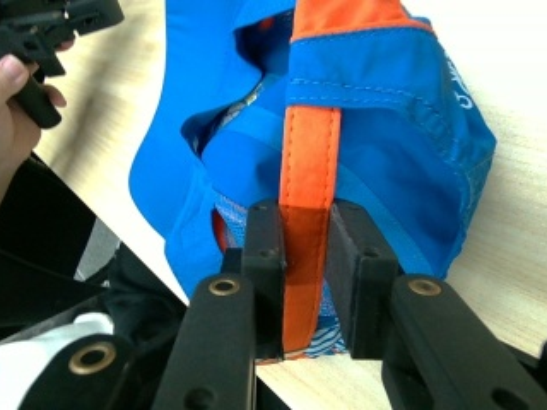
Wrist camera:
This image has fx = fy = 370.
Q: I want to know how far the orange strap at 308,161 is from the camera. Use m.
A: 0.109 m
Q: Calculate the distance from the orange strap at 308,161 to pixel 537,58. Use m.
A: 0.097 m
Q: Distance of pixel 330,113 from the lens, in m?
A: 0.107 m
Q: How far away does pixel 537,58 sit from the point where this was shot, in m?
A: 0.134 m
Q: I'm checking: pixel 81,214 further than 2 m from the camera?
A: nope
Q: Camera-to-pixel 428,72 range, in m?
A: 0.103 m
